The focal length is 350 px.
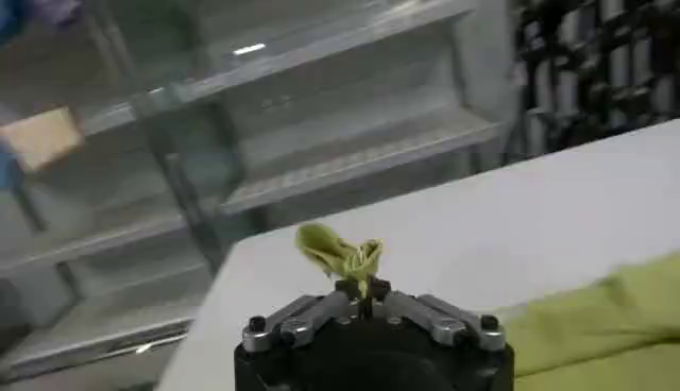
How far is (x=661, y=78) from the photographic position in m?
1.224

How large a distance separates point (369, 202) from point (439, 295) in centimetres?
110.1

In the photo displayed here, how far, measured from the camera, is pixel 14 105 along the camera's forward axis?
1.326 m

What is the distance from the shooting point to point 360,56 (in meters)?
1.298

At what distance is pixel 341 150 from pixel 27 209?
1385 mm

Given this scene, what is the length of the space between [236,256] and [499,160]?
1238mm

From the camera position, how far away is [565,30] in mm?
1021

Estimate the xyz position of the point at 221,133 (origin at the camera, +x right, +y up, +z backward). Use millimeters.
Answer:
(-466, 259, -1365)

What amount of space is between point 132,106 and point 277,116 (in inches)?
22.15

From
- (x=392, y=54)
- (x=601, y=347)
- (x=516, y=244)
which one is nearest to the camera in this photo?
(x=601, y=347)

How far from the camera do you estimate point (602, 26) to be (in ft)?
3.486

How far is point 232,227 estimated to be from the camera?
1485 millimetres

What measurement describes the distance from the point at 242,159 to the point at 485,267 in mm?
1195

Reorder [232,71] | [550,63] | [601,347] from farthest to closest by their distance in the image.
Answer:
[550,63] > [232,71] > [601,347]

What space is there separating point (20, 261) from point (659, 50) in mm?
2244

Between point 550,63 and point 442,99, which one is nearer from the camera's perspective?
point 550,63

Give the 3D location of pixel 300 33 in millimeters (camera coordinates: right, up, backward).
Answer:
(-152, 617, -1296)

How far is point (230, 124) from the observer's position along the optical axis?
137.8 cm

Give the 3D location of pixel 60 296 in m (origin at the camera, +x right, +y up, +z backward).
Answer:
(-1.307, -0.451, -1.616)

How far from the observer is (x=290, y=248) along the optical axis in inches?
22.91

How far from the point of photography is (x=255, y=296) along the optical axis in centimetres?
48.4

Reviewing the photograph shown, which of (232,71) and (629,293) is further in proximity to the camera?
(232,71)

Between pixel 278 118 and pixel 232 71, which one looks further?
pixel 278 118
